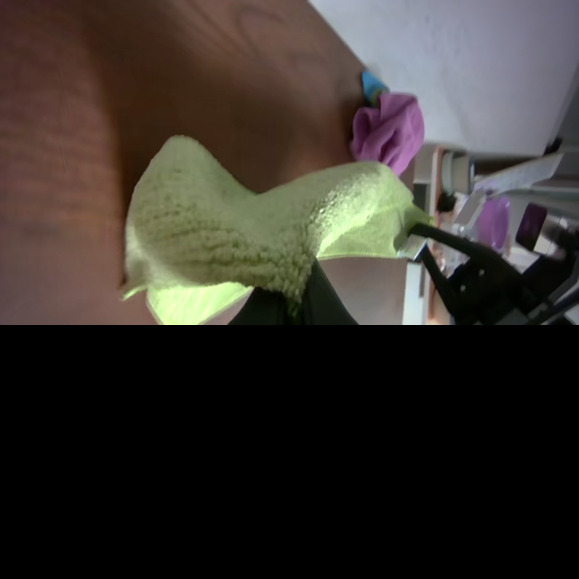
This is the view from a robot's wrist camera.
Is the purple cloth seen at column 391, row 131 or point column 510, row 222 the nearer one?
The purple cloth seen at column 391, row 131
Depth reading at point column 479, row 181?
Roughly 131.4 cm
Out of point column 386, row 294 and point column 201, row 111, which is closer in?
Point column 201, row 111
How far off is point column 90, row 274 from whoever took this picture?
Roughly 21.9 cm
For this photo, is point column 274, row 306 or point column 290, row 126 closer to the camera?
Point column 274, row 306
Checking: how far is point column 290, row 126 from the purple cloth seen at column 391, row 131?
Roughly 21.3 cm
